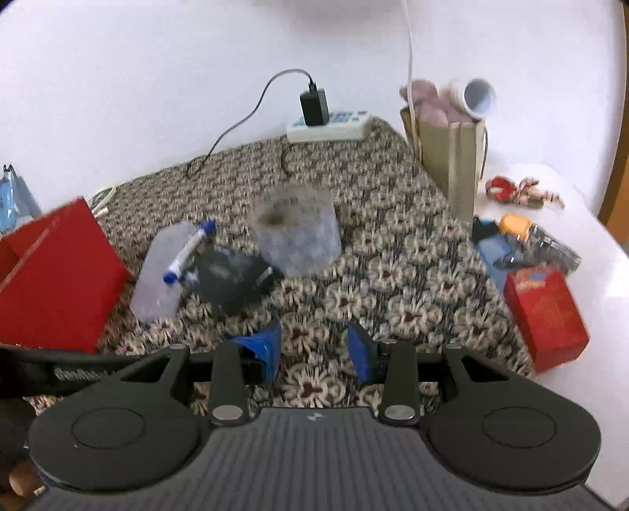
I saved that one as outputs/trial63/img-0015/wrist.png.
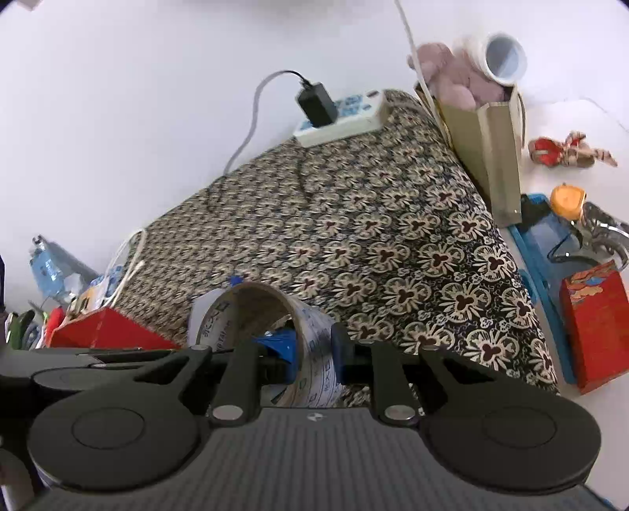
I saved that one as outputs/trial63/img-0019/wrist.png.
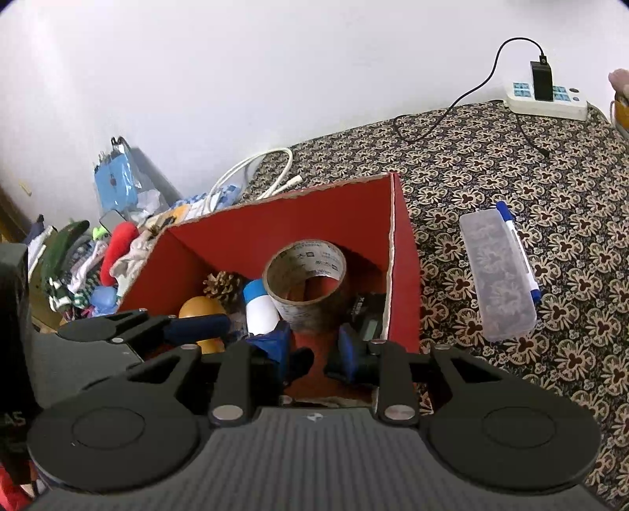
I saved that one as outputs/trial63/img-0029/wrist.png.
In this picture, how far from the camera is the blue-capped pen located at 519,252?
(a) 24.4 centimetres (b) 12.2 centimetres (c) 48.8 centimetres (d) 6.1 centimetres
a
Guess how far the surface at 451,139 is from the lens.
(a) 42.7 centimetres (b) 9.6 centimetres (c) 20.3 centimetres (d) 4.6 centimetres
a
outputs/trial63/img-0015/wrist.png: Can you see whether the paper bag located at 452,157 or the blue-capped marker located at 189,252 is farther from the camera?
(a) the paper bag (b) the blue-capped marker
a
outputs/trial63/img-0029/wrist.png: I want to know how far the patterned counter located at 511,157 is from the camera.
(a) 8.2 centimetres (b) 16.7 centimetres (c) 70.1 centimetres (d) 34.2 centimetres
d
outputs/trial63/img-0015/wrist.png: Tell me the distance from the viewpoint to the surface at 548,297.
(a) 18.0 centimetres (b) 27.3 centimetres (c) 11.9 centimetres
b
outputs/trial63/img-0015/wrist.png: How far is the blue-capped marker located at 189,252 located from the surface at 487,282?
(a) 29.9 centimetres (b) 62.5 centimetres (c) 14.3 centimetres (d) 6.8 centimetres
a
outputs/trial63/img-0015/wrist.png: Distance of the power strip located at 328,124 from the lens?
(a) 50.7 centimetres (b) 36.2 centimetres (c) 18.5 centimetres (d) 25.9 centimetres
a
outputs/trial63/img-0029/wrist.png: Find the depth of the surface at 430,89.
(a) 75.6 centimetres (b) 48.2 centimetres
b
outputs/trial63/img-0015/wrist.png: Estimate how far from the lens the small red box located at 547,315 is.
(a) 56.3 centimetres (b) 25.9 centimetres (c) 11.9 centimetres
b
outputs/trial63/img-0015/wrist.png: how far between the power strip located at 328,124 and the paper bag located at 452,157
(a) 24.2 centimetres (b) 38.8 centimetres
a
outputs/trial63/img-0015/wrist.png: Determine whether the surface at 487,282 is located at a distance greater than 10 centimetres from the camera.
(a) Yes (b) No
a
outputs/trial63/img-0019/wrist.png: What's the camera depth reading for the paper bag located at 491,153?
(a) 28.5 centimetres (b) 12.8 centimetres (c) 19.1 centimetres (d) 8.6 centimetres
a
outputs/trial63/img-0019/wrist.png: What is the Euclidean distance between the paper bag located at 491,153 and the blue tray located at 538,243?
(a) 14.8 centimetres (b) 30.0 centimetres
a
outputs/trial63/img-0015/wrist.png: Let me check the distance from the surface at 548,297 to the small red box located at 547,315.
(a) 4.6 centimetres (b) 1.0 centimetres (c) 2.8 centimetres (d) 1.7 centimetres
c
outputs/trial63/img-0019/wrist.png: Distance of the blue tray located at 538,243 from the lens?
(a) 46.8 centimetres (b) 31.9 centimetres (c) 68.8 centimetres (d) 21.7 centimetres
b
